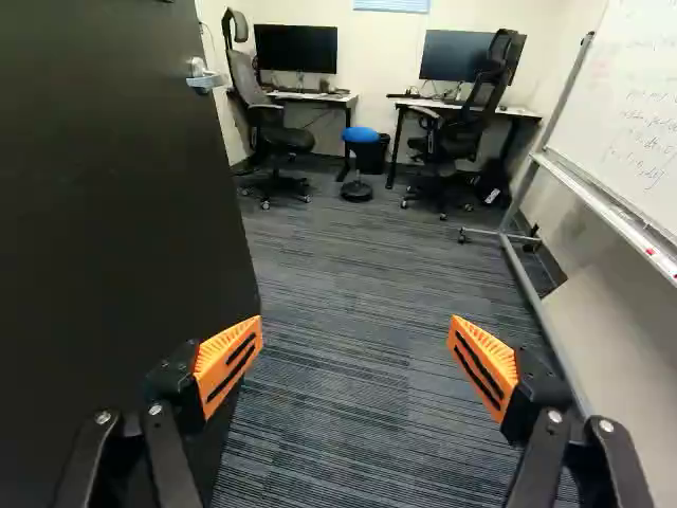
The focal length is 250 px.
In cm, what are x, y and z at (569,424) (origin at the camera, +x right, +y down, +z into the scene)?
(9.0, 6.5, 9.9)

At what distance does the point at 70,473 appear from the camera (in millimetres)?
79

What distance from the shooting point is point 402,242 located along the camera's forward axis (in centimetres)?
187.5

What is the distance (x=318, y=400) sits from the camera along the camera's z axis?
3.273 ft

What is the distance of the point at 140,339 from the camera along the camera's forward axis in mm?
466

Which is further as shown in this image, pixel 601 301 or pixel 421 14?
pixel 421 14

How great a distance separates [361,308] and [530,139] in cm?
221.8

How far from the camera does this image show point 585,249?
1370mm

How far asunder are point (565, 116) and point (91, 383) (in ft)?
6.641

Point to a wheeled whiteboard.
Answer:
[635,118]

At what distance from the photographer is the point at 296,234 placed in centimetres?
189.9

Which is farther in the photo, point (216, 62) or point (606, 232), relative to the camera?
point (216, 62)

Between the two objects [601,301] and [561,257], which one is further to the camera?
[561,257]

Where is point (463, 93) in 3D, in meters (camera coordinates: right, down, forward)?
(1.125, -1.661, 2.422)

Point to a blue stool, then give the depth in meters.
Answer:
[361, 135], 2.033 meters

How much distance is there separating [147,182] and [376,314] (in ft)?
3.614

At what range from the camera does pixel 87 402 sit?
0.353 m

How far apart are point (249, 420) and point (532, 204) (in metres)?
2.395

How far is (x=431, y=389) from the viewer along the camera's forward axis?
105.0cm
